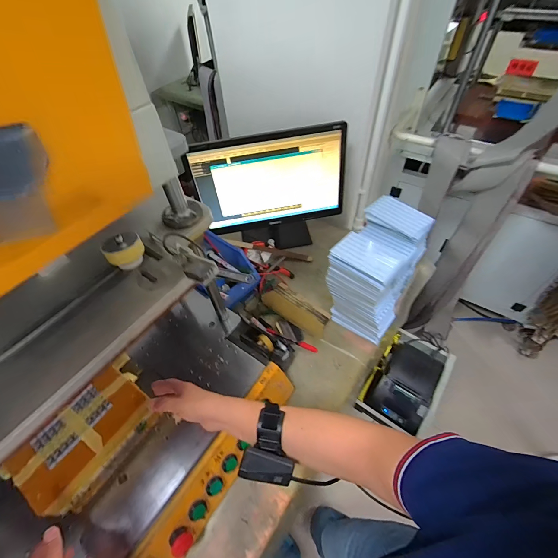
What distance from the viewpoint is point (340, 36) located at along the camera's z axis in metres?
0.73

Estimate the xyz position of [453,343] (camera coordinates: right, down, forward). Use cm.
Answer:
(84.3, 31.4, 137.9)

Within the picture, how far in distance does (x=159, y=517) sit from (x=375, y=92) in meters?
1.03

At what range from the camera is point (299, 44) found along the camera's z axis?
32.51 inches

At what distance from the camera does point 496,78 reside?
54.81 inches

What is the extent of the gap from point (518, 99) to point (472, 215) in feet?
1.77

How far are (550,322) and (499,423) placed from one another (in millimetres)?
489

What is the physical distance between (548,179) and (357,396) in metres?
0.89

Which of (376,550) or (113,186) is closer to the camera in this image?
(113,186)

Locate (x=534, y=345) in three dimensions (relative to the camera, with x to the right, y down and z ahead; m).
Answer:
(1.056, 0.275, 1.180)

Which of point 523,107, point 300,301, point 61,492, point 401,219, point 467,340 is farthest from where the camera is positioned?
point 467,340

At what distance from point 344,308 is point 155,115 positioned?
0.57 meters

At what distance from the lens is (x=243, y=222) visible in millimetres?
905

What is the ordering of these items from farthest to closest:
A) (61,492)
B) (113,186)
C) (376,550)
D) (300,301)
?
(300,301), (376,550), (61,492), (113,186)

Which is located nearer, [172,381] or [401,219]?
[172,381]

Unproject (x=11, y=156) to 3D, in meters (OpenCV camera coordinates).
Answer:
(-0.163, -0.074, 0.174)

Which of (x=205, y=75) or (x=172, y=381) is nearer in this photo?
(x=172, y=381)

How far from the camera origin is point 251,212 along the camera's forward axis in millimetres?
884

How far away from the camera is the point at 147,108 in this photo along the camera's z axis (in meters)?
0.27

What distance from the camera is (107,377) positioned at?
21.15 inches

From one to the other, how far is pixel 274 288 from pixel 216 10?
879 millimetres

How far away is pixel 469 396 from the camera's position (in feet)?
4.34

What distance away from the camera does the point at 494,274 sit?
1346mm
